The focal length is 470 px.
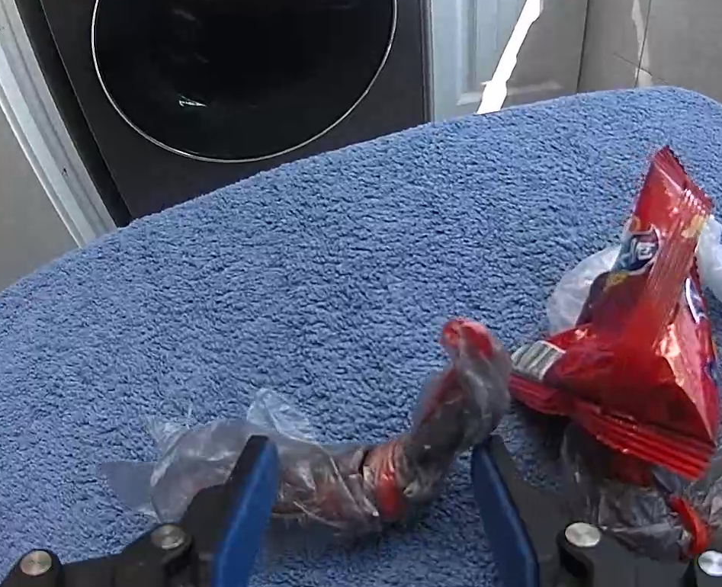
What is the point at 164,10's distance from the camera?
55.7cm

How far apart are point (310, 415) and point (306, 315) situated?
0.147 ft

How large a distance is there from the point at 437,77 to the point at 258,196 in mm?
757

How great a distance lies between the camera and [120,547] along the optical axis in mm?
128

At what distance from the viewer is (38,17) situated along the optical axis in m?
0.50

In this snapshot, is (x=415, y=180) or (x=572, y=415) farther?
(x=415, y=180)

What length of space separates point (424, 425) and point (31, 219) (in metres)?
0.79

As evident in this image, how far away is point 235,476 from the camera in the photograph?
9.8 cm

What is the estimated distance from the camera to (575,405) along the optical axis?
11.2cm

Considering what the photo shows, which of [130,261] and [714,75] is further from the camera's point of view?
[714,75]

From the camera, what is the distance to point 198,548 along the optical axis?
0.238ft

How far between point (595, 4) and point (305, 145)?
0.72 meters

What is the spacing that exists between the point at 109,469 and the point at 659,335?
0.592 feet

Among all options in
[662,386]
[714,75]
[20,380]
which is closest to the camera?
[662,386]

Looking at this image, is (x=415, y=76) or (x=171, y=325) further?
(x=415, y=76)

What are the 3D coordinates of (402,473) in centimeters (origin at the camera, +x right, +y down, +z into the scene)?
(1.1, 4.9, 12.2)

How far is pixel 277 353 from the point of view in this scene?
17.4cm

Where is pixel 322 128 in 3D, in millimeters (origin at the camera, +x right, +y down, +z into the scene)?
(-69, -295, 798)

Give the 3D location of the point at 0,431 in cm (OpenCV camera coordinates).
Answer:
(-16.7, 6.0, 16.1)

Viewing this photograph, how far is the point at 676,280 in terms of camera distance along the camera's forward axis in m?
0.10

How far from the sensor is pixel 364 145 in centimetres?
26.1

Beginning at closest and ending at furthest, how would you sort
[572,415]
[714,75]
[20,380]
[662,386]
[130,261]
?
[662,386] < [572,415] < [20,380] < [130,261] < [714,75]

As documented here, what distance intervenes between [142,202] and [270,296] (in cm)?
71.2
